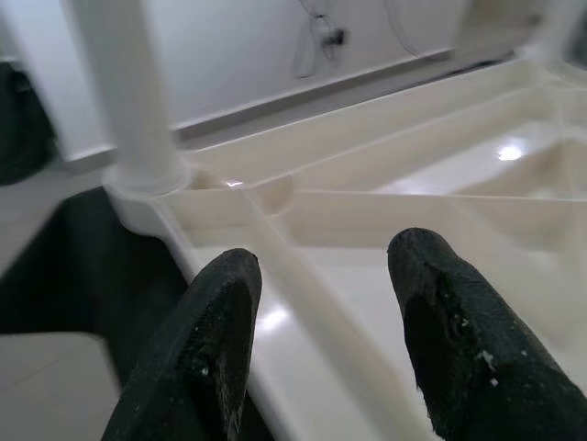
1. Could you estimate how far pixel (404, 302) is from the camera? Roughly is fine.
about 8 cm
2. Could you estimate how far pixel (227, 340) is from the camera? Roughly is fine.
about 7 cm
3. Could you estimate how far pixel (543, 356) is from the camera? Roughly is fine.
about 6 cm
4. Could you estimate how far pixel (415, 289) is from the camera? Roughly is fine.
about 8 cm
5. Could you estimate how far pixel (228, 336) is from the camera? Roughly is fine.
about 7 cm
